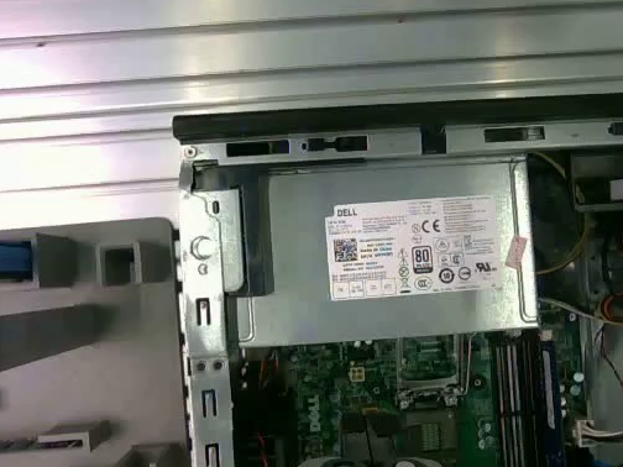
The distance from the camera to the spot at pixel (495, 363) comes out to 0.350 m.
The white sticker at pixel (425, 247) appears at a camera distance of 0.218 m.
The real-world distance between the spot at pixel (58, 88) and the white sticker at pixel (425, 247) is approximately 0.326 m.
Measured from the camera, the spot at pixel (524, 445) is 0.341 m away.
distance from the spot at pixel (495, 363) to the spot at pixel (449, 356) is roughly 0.034 m
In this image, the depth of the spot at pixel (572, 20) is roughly 0.387 m.
